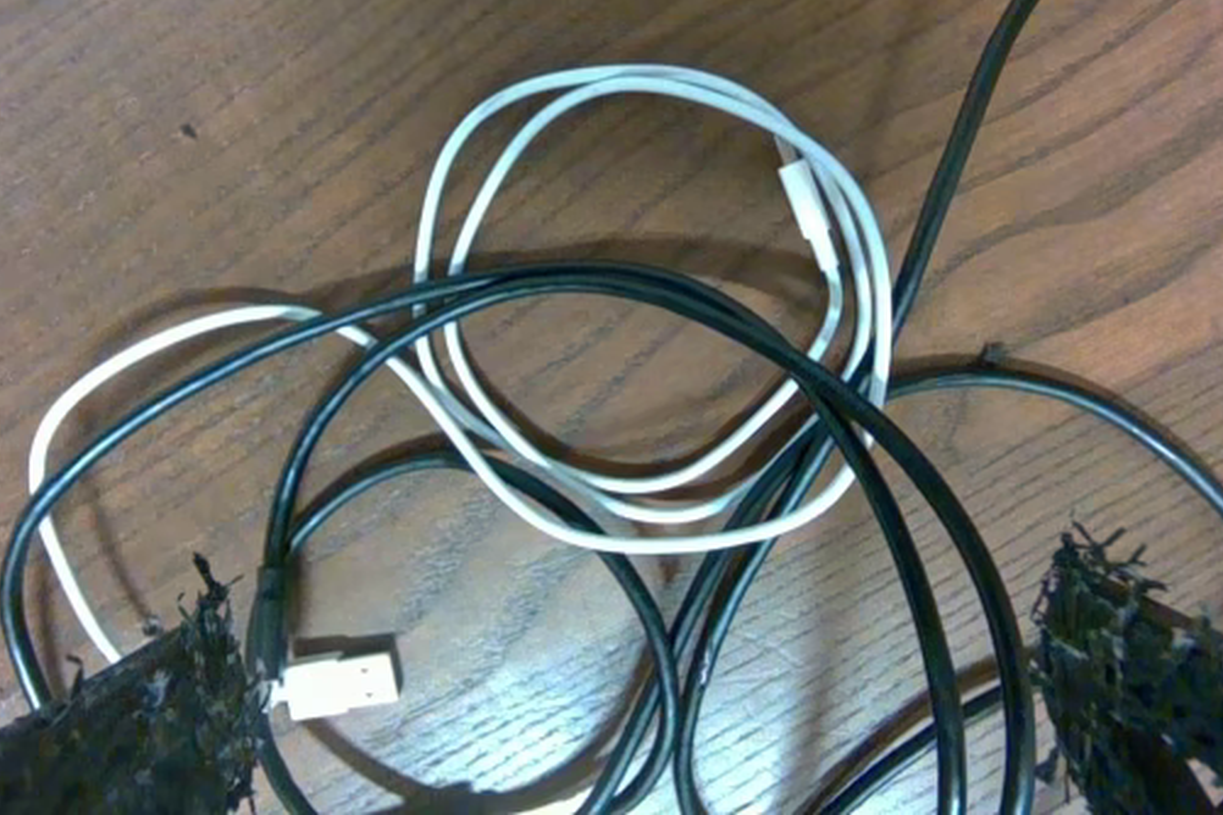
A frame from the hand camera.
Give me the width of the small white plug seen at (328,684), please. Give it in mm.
Approximately 15 mm
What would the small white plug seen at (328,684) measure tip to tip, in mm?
Approximately 31 mm
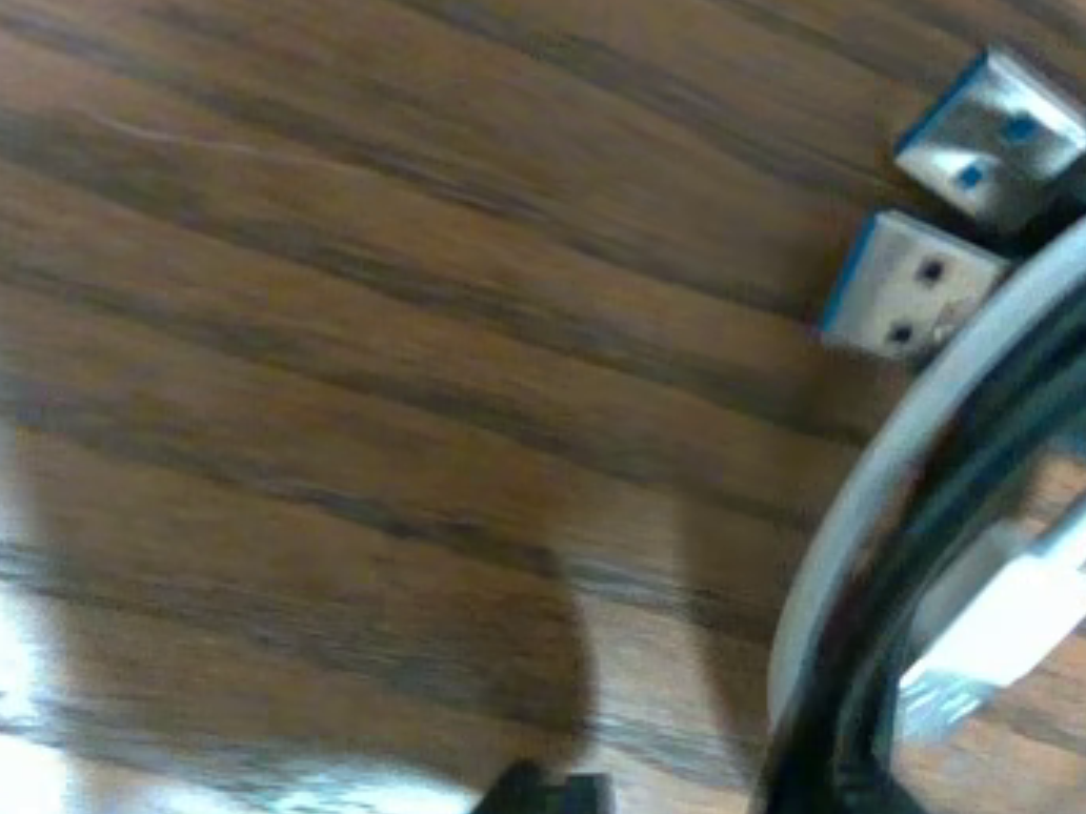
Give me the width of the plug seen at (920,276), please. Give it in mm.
Approximately 13 mm
